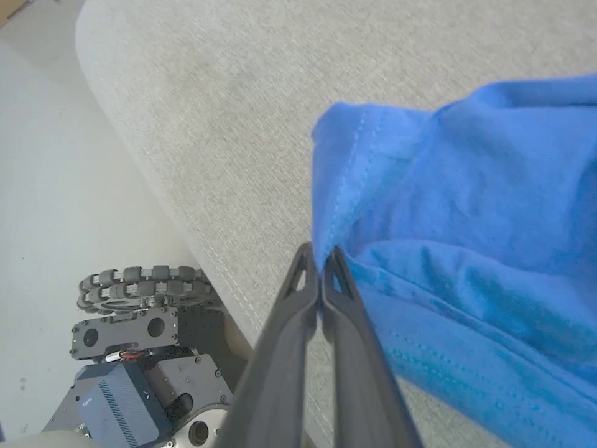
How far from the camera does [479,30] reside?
7.08 inches

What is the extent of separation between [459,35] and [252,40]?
14.6 cm

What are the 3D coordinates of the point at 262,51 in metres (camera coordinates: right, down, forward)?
(-0.027, -0.129, 0.230)

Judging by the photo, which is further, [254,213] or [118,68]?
[118,68]

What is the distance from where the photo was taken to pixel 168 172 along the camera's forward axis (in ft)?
0.725

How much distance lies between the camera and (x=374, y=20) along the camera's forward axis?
0.205m

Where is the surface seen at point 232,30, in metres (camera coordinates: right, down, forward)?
(-0.052, -0.154, 0.244)

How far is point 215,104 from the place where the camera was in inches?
9.16

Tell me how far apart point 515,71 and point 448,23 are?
5.3 centimetres

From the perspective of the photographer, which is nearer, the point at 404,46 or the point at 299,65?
the point at 404,46

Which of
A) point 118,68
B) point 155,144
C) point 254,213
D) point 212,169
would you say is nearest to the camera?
point 254,213

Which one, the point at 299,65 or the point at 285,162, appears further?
the point at 299,65

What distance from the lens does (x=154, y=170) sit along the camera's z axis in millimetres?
225

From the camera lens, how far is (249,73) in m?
0.230

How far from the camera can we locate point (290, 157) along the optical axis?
19.3 cm

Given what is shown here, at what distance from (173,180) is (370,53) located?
16.0cm

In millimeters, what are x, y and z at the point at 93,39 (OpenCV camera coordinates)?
(-206, -186, 307)

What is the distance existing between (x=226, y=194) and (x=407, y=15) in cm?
16.8

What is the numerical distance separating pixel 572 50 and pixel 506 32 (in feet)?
0.118

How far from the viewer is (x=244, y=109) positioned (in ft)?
0.731

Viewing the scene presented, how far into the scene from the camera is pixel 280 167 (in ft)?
0.633

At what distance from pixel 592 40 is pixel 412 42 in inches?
3.76

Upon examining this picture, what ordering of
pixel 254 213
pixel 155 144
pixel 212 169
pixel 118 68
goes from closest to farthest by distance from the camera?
1. pixel 254 213
2. pixel 212 169
3. pixel 155 144
4. pixel 118 68
